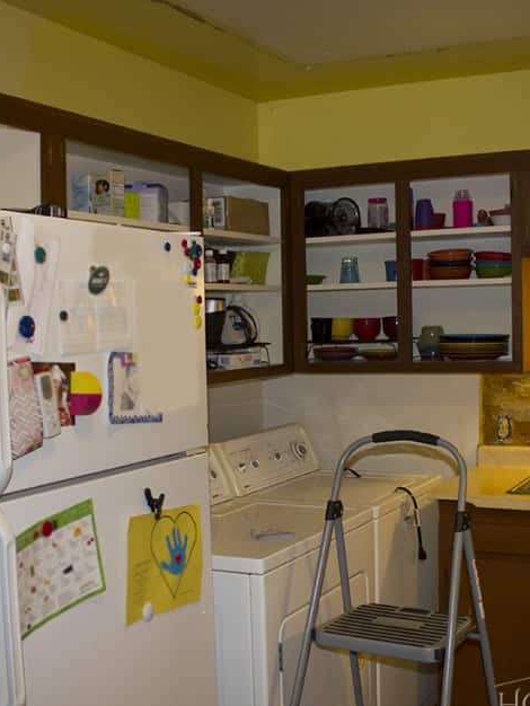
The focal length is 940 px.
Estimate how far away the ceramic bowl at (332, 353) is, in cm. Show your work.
Opposite edges: (311, 352), (358, 352)
Real size ≈ 19.5 cm
Size in the image = 358 - 311 = 47 px
Depth = focal length × real size / size in the image = 940 × 19.5 / 47 = 390.0 cm
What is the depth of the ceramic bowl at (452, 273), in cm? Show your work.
Opposite edges: (427, 271), (471, 271)
Real size ≈ 17.7 cm
Size in the image = 471 - 427 = 44 px
Depth = focal length × real size / size in the image = 940 × 17.7 / 44 = 378.1 cm
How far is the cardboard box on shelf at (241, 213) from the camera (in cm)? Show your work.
Opposite edges: (204, 211), (270, 218)
Real size ≈ 24.9 cm
Size in the image = √((270 - 204)² + (218 - 211)²) = 66 px
Depth = focal length × real size / size in the image = 940 × 24.9 / 66 = 354.6 cm
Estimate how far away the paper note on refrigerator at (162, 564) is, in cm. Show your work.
Opposite edges: (168, 508), (168, 613)
Real size ≈ 24.3 cm
Size in the image = 613 - 508 = 105 px
Depth = focal length × real size / size in the image = 940 × 24.3 / 105 = 217.5 cm
